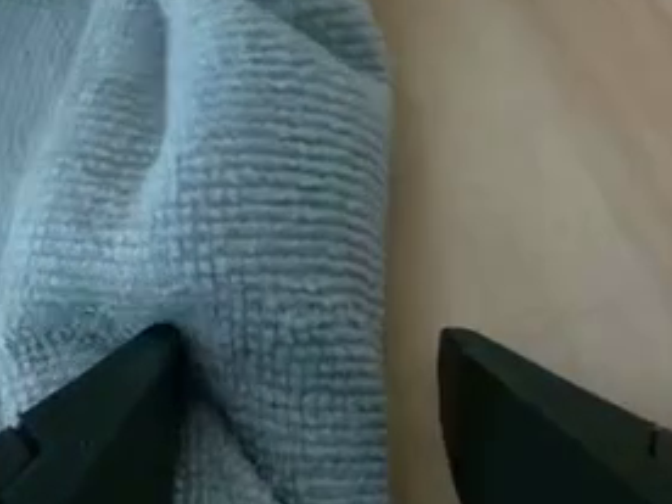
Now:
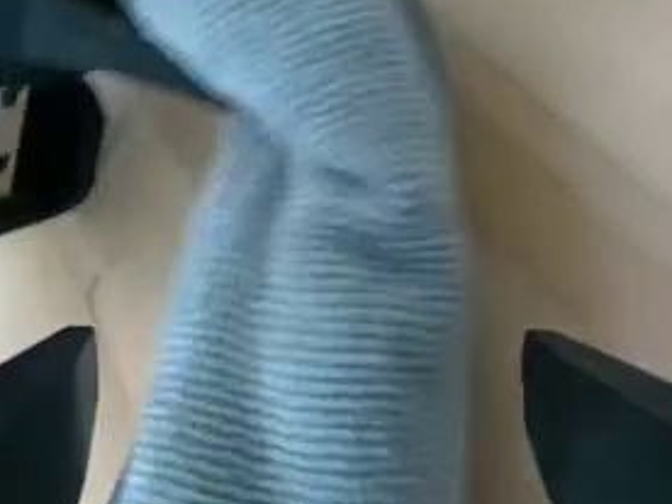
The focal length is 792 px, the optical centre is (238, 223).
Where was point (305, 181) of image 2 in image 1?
moved
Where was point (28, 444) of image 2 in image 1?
on the gripper
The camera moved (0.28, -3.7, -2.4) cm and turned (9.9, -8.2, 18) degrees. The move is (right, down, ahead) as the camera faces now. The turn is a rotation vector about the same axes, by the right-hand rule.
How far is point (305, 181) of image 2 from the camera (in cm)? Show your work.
Match in image 1: it moved, so can't triangulate
Depth ≈ 13.5 cm
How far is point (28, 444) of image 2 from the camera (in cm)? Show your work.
Match in image 1: it moves with the camera, so can't triangulate
Depth ≈ 8.0 cm
